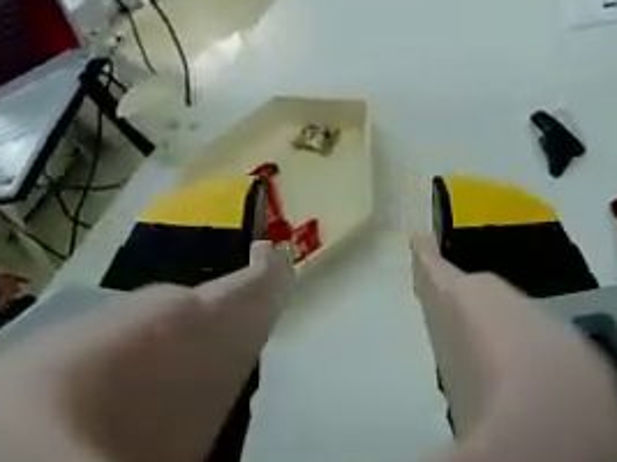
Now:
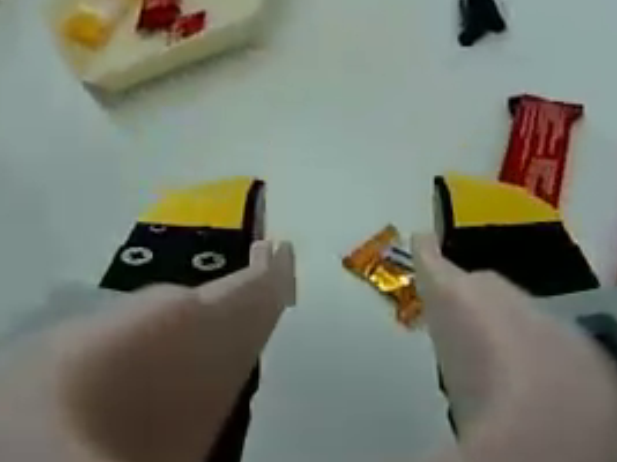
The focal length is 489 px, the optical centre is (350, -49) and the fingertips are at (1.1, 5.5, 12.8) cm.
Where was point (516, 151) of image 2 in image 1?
out of view
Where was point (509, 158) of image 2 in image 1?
out of view
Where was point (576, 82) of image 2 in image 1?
out of view
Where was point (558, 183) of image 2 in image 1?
out of view
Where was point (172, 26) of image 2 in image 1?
[290, 241]
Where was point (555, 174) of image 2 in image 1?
out of view
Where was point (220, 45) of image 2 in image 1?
[342, 247]
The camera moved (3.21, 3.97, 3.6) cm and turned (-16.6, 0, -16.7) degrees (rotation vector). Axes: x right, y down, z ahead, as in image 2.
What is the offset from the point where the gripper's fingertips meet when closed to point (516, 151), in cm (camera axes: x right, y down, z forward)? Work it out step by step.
Match in image 1: out of view, so can't triangulate
Depth by eye ≈ 18.9 cm
Right of the camera ≈ 7.1 cm
Down from the camera ≈ 8.6 cm
Offset = (right, down, depth) - fingertips = (7.1, 8.6, 18.9) - (1.1, 5.5, 12.8) = (6.0, 3.1, 6.1) cm
Would closing now pinch that exact spot? no
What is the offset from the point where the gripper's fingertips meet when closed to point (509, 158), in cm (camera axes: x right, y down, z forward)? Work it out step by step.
Match in image 1: out of view, so can't triangulate
Depth by eye ≈ 18.8 cm
Right of the camera ≈ 6.8 cm
Down from the camera ≈ 8.9 cm
Offset = (right, down, depth) - fingertips = (6.8, 8.9, 18.8) - (1.1, 5.5, 12.8) = (5.7, 3.4, 6.0) cm
Would closing now pinch that exact spot? no
